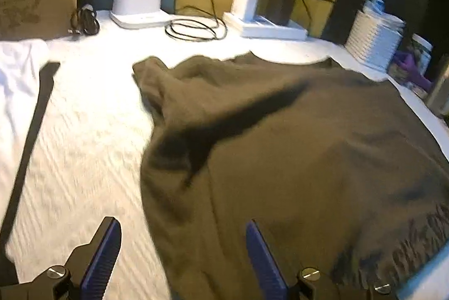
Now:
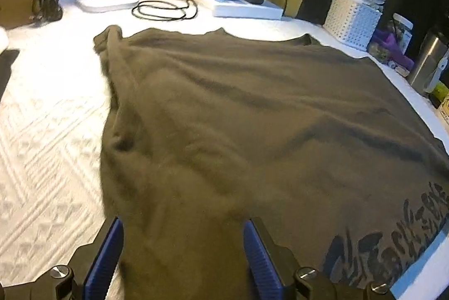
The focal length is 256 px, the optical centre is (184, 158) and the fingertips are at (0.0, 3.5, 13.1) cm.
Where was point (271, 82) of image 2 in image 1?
[295, 105]
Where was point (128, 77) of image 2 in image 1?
[165, 98]
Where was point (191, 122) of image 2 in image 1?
[221, 141]
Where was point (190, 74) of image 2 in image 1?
[222, 96]
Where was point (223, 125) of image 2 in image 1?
[250, 145]
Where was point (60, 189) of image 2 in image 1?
[105, 195]
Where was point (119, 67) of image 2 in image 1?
[156, 90]
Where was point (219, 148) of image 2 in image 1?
[246, 166]
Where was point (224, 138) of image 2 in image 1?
[250, 157]
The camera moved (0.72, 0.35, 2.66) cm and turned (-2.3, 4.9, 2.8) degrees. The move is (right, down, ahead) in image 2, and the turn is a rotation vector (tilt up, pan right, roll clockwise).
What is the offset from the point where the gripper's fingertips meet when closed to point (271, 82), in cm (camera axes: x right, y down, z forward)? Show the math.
In image 1: (295, 105)
Lens distortion: too large to triangulate
Estimated depth ≈ 25.6 cm
Right of the camera ≈ 9.3 cm
Down from the camera ≈ -8.1 cm
Offset = (right, down, depth) - fingertips = (9.3, -8.1, 25.6) - (0.0, 3.5, 13.1) = (9.3, -11.6, 12.5) cm
Between the fingers? no
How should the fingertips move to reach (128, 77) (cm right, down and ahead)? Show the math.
In image 1: (165, 98)
Lens distortion: too large to triangulate
Estimated depth ≈ 19.8 cm
Right of the camera ≈ -4.6 cm
Down from the camera ≈ -6.6 cm
Offset = (right, down, depth) - fingertips = (-4.6, -6.6, 19.8) - (0.0, 3.5, 13.1) = (-4.6, -10.1, 6.7) cm
Between the fingers? no
